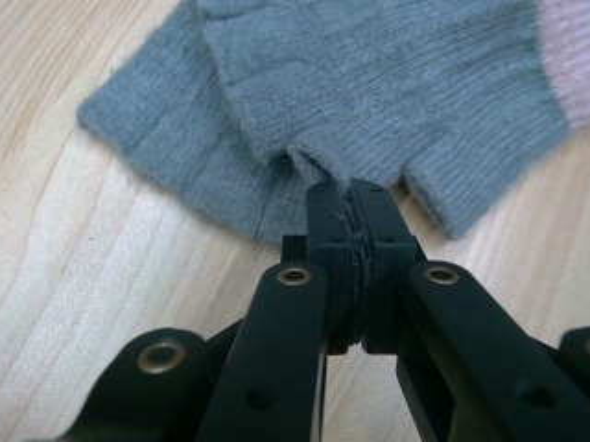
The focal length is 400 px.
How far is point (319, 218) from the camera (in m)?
0.090
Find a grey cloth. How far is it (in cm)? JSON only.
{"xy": [271, 96], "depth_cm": 11.6}
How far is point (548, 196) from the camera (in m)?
0.138
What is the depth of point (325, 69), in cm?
12.5
